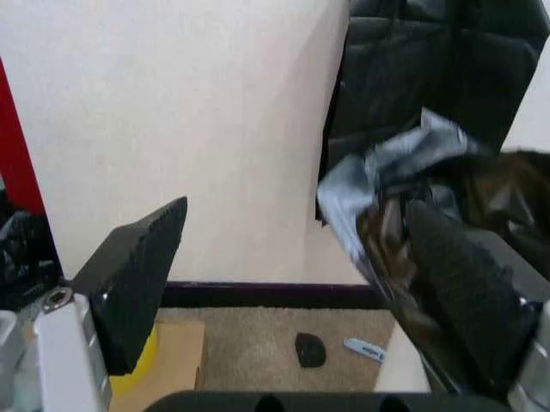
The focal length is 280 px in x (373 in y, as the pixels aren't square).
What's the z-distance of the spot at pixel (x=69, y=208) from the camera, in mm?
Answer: 483
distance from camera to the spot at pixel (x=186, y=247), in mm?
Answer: 541
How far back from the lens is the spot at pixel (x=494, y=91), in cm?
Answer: 41.3
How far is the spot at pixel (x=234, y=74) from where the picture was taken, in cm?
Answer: 42.3
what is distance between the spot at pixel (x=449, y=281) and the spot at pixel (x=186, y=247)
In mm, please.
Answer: 507
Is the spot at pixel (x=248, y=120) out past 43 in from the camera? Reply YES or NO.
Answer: NO
